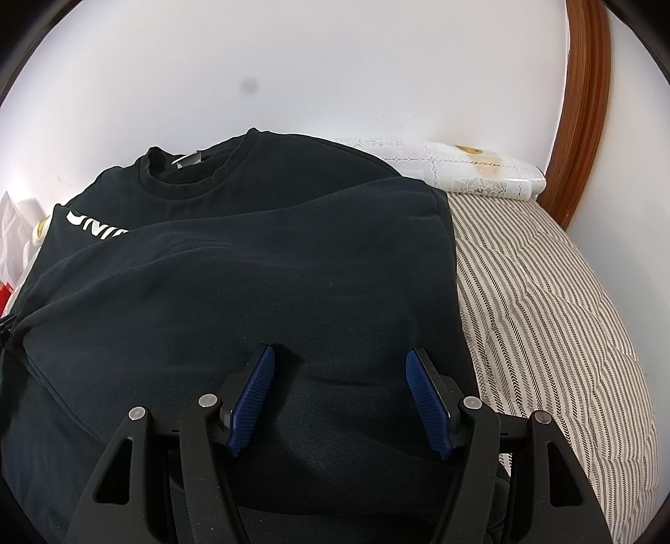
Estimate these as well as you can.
- Please report the distance between the lens and the point at column 253, row 411.
Options: 60.0 cm | 16.0 cm | 8.3 cm | 31.0 cm
- 8.3 cm
- Find the distance between the point at column 536, row 136 and the camera.
Options: 44.7 cm | 73.9 cm | 27.0 cm
- 27.0 cm
- Work out whether the point at column 462, row 111 or the point at column 402, row 68 is the more distant one.
Options: the point at column 462, row 111 | the point at column 402, row 68
- the point at column 462, row 111
- How far is the point at column 344, row 318 from where the picture was taken?
Options: 13.0 cm | 8.6 cm | 5.7 cm
- 13.0 cm
- Which sits closer to the camera, the point at column 135, row 233 or the point at column 186, row 321, in this frame?
Options: the point at column 135, row 233 | the point at column 186, row 321
- the point at column 186, row 321
- How much distance lies between the point at column 462, row 111 and the point at column 402, row 68, point to point?
Options: 46.3 cm | 99.8 cm | 21.5 cm | 10.0 cm
- 10.0 cm
